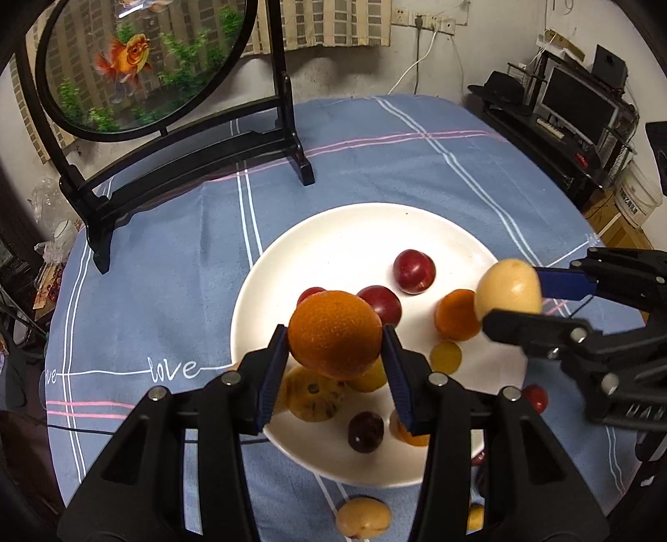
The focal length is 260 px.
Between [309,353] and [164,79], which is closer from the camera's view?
[309,353]

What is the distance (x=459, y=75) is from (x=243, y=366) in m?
1.383

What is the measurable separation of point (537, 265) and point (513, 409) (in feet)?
0.909

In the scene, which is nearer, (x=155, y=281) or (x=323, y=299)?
(x=323, y=299)

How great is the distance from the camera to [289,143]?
0.338 m

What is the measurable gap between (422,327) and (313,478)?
161mm

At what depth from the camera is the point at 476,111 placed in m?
1.065

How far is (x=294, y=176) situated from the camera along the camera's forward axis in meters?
0.350

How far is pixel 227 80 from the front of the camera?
69.3 centimetres

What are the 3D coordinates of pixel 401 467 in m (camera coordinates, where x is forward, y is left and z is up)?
(0.138, -0.049, -0.147)

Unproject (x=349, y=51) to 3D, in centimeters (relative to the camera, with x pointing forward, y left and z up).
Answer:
(72.5, -6.2, 81.4)

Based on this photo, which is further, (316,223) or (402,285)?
(316,223)

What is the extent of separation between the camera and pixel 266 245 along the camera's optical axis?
278mm

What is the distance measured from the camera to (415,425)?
0.062 m

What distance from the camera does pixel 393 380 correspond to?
3.50 inches

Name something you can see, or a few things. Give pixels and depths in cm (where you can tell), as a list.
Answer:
- fruit (506, 289): 9.8 cm
- blue checked tablecloth (417, 166): 33.8 cm
- monitor (575, 104)
- black stand (138, 62)
- white plate (354, 233): 25.9 cm

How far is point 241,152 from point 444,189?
28.9cm

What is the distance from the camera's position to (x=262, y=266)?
222 millimetres
